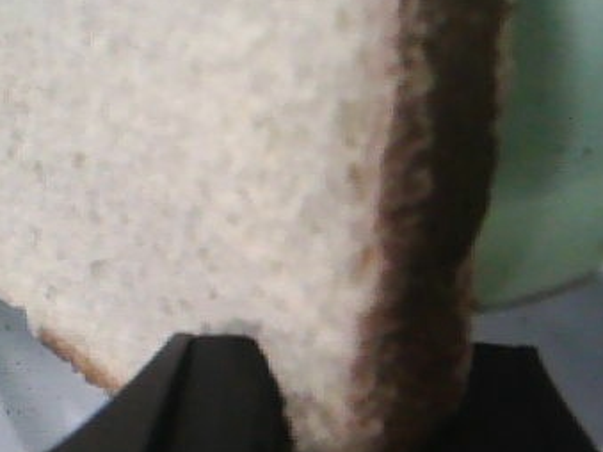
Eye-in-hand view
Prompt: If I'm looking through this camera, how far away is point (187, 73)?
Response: 11 cm

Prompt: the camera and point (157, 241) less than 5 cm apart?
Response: no

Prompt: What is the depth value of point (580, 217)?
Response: 11 cm

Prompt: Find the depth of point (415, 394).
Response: 9 cm

